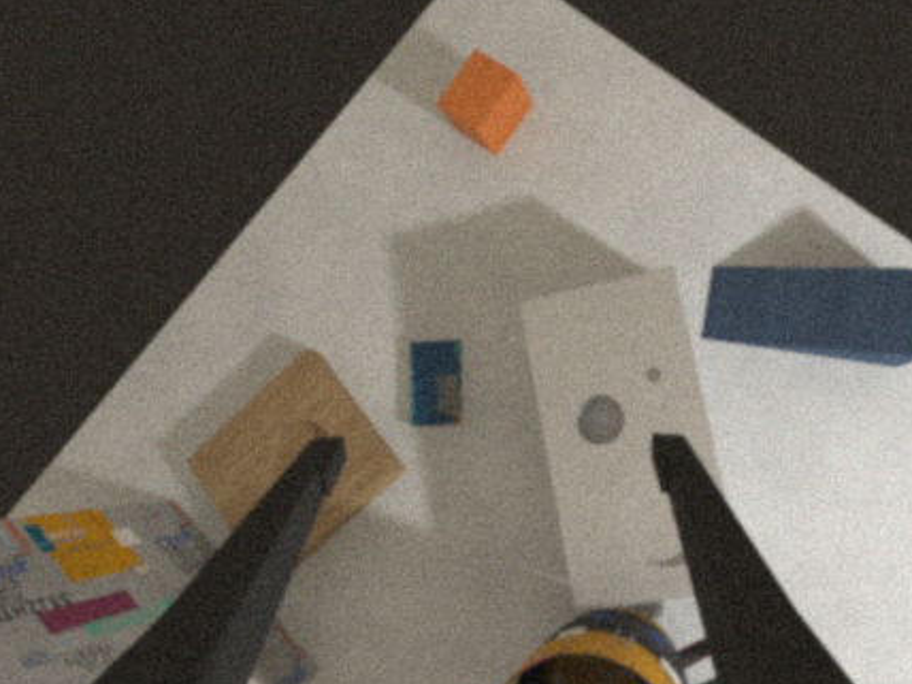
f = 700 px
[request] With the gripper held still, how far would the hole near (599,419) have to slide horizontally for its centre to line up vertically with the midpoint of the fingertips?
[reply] 14 mm
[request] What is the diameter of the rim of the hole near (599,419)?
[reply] 27 mm
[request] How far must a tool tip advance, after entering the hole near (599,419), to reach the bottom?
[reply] 26 mm
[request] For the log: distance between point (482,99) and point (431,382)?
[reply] 188 mm
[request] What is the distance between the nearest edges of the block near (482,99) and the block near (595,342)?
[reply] 122 mm
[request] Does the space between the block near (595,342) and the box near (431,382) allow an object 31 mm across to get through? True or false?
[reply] true
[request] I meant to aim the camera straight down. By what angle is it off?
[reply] 21°
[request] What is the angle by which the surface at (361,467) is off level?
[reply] 0°
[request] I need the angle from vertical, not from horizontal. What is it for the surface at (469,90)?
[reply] 90°
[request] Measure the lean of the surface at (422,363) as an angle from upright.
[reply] 89°
